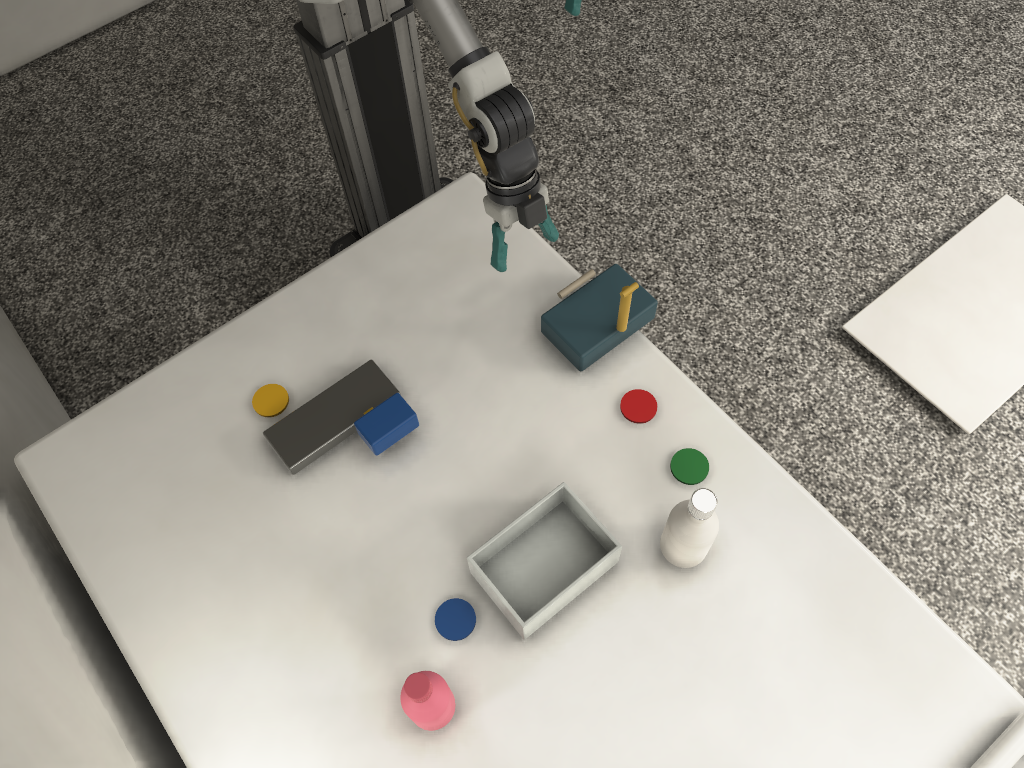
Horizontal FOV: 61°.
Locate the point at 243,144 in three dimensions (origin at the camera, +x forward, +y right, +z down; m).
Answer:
(2.791, -0.867, -0.774)

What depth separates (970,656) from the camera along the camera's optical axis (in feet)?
3.71

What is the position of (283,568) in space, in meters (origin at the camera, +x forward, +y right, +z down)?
(1.215, -0.321, 0.259)

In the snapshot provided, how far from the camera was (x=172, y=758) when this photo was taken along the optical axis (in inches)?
48.30

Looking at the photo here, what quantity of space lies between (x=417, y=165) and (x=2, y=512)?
121.1 centimetres

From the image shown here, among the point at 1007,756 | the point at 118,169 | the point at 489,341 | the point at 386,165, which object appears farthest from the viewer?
the point at 118,169

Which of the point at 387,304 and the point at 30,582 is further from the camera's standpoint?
the point at 387,304

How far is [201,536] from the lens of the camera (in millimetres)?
1241

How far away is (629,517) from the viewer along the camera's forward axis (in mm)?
1234

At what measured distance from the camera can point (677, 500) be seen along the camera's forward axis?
1.24m

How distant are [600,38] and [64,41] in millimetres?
1873

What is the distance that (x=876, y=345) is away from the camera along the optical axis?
2313 millimetres

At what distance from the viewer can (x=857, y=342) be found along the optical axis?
2.37 metres

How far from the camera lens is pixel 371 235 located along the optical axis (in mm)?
1490

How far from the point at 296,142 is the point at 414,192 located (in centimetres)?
83.3

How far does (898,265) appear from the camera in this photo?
8.163 feet

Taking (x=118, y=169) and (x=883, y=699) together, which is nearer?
(x=883, y=699)

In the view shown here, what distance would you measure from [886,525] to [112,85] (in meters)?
2.78

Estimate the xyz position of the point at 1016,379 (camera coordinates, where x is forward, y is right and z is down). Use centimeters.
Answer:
(225.2, 131.5, -1.2)

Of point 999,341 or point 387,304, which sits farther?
point 999,341

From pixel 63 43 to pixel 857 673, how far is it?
319.1 centimetres

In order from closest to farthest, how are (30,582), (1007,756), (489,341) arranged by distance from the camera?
(1007,756)
(30,582)
(489,341)

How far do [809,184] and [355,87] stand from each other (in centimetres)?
149.9
